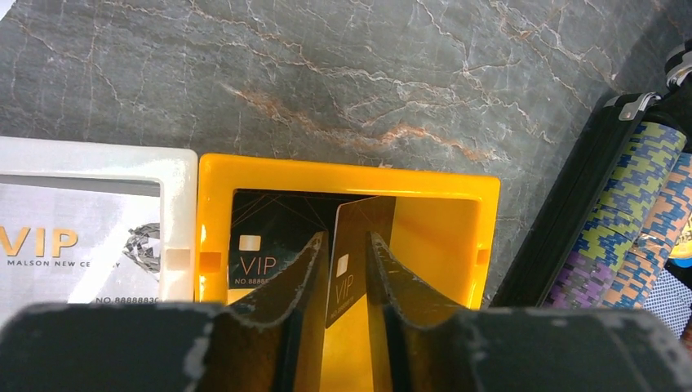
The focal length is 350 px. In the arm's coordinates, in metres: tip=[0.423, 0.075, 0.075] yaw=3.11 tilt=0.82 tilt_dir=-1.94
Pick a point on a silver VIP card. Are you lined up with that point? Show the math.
Silver VIP card: at (80, 249)
Spot straight below the gripper: (315, 219)
Gap right in the image ≈ -0.107 m
Gap up in the image ≈ -0.003 m
Image right, in the arm's axes = (cos(yaw), sin(yaw)) = (cos(3.11), sin(3.11)) = (-1.000, 0.032)
Image up, in the arm's axes = (-sin(yaw), cos(yaw)) = (-0.032, -1.000)
Move = gap right × image right + gap up × image up = -0.107 × (-1.000, 0.032) + (-0.003) × (-0.032, -1.000) = (0.107, 0.000) m
New position = tip + move = (0.423, 0.075) + (0.107, 0.000) = (0.530, 0.075) m
Distance to move = √(0.107² + 0.000²) = 0.107 m
Lined up (within 0.02 m)? 0.107 ≥ 0.02, so no
